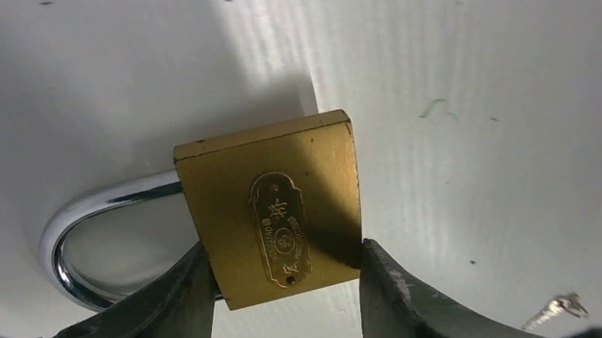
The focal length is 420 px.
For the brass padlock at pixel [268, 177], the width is 1.9 inches.
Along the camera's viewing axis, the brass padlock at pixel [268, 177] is 4.6 inches out.
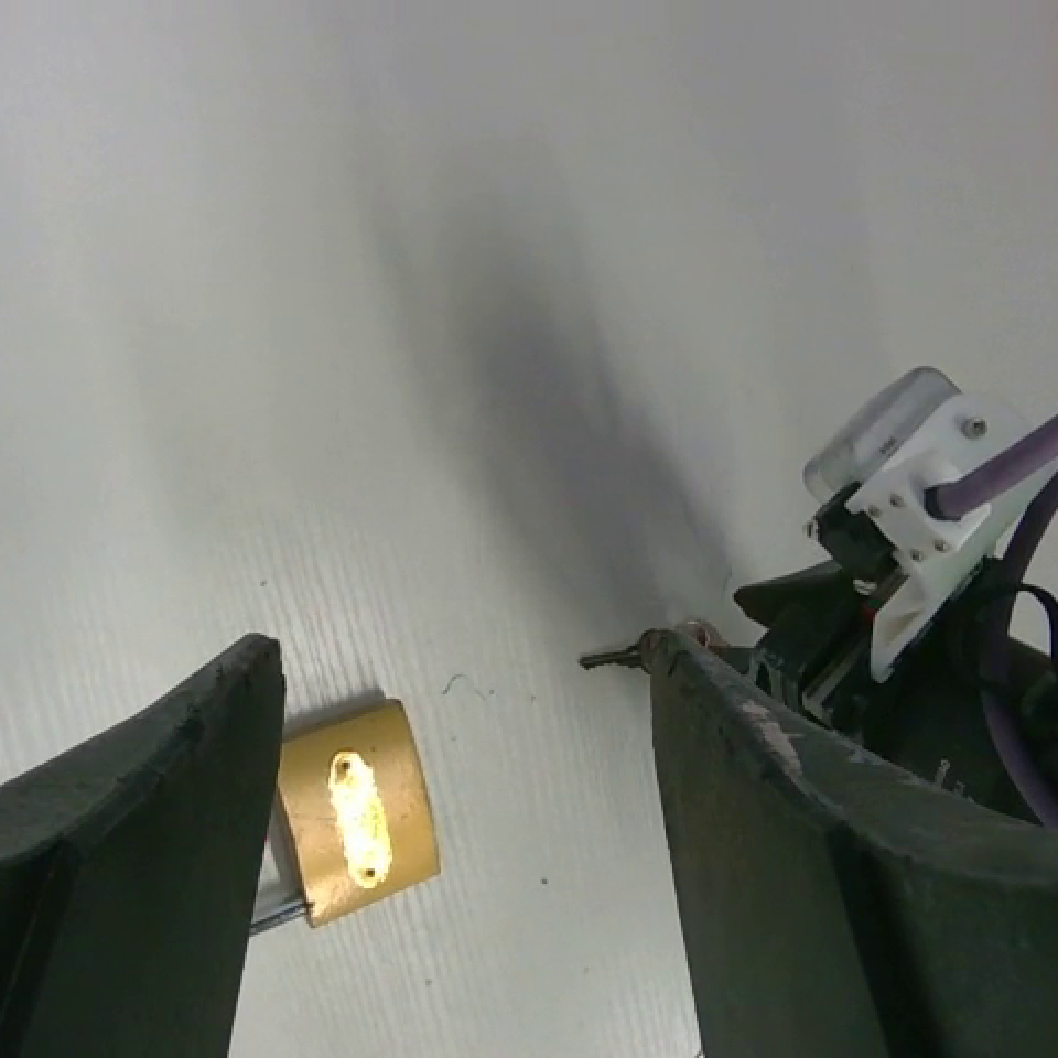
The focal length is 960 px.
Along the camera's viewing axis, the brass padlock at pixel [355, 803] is 12.7 inches out.
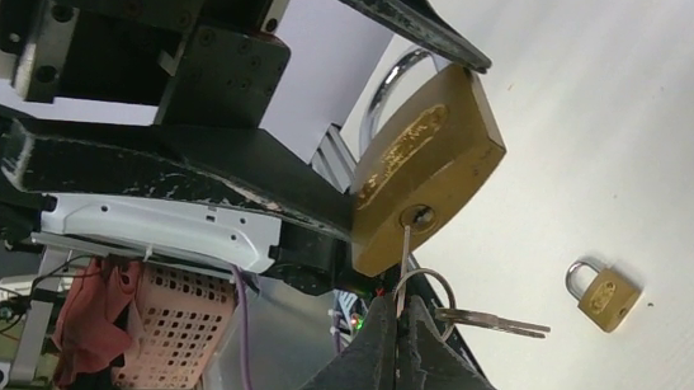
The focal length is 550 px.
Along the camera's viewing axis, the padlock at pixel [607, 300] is 15.5 inches out.
